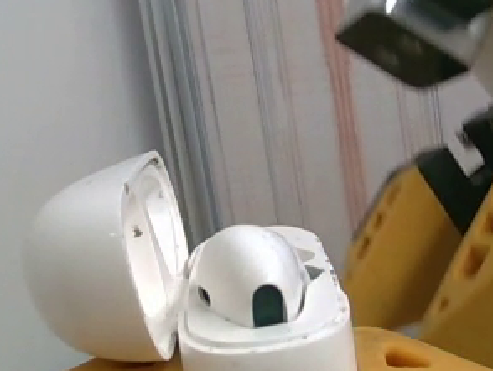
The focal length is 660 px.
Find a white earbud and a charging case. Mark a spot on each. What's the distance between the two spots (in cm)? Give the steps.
White earbud: at (249, 276), depth ≈ 7.2 cm
Charging case: at (111, 262), depth ≈ 7.1 cm
Offset in the image plane ≈ 1.5 cm
Depth offset = 7.2 - 7.1 = 0.1 cm
Total distance = √(offset in the image plane² + depth offset²) = √(1.5² + 0.1²) = 1.5 cm
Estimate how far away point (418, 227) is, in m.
0.24
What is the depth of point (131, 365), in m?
0.08
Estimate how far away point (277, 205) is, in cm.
90.8
